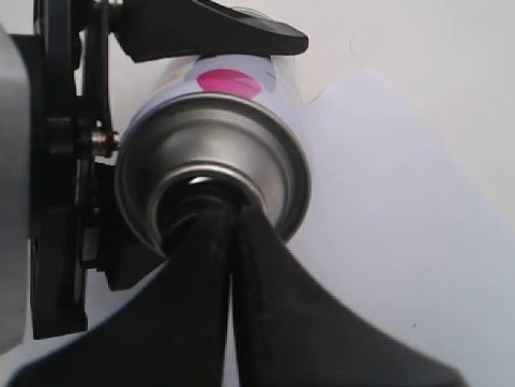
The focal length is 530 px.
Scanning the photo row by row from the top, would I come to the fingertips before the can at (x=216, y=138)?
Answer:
No.
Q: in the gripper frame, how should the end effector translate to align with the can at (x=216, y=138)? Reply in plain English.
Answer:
The move is 0.1 inches left and 0.8 inches up.
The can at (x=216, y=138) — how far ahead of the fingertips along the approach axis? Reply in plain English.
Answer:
1.1 inches from the fingertips.
